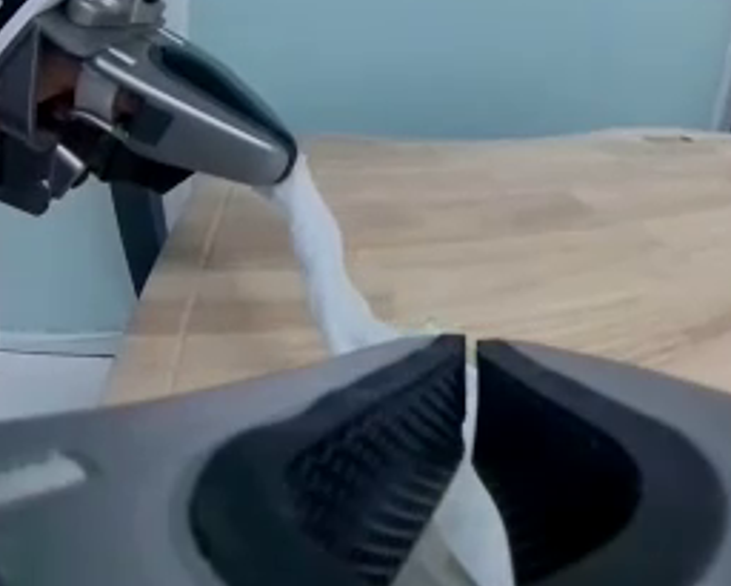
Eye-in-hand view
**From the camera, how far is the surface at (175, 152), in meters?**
0.19 meters

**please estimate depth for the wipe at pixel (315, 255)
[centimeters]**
23 centimeters

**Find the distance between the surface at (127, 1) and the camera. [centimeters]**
18 centimeters

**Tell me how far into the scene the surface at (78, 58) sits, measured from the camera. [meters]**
0.16 meters

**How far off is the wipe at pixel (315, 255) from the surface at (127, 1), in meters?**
0.16 meters

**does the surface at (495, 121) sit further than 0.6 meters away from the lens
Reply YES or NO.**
YES

